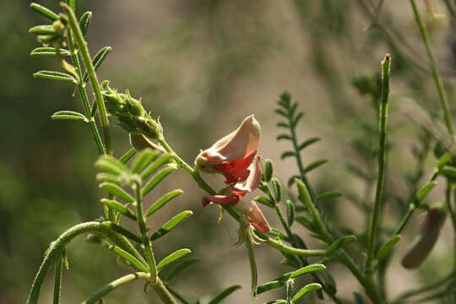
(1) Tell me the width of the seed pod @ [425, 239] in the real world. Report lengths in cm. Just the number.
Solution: 0.4
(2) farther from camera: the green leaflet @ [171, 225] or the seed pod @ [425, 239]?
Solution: seed pod
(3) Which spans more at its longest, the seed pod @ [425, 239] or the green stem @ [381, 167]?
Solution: green stem
